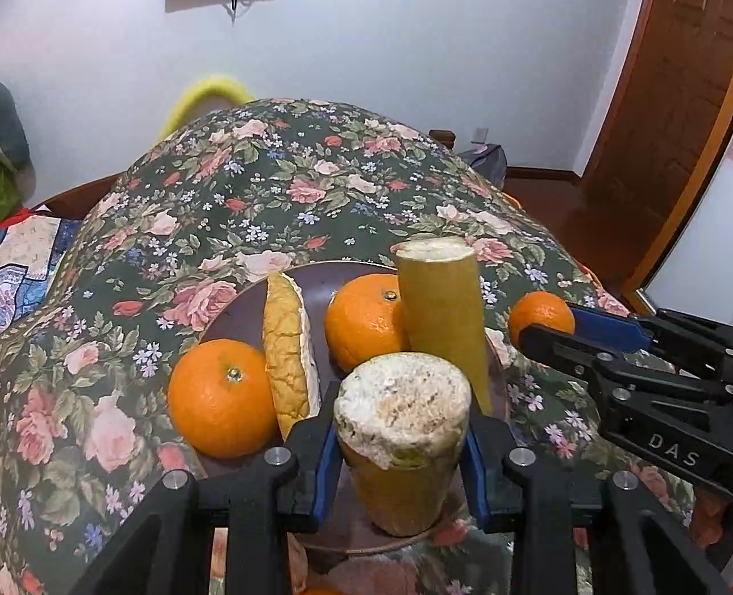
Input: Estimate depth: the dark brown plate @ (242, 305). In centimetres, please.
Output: 22.5 centimetres
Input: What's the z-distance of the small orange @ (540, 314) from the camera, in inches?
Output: 6.2 inches
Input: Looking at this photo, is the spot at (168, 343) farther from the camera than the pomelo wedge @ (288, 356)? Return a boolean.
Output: True
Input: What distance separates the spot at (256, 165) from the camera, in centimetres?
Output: 42.0 centimetres
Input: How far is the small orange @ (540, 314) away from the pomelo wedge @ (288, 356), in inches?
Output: 4.9 inches
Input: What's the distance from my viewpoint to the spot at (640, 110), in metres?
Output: 1.282 metres
